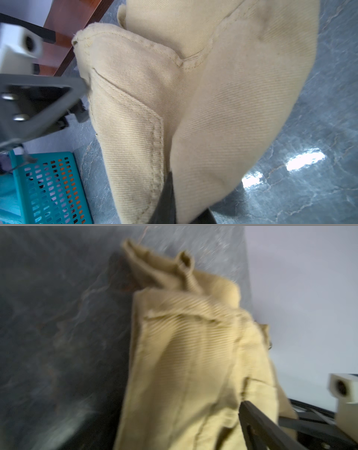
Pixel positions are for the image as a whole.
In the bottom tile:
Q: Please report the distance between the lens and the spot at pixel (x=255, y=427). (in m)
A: Approximately 0.074 m.
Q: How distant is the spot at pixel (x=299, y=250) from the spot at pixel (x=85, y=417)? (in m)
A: Approximately 0.459 m.
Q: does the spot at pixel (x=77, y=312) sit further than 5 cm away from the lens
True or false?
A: True.
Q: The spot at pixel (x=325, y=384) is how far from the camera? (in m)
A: Approximately 0.430 m.
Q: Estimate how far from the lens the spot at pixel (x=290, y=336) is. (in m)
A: Approximately 0.399 m.
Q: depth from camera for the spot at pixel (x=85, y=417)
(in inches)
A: Approximately 3.2 in.
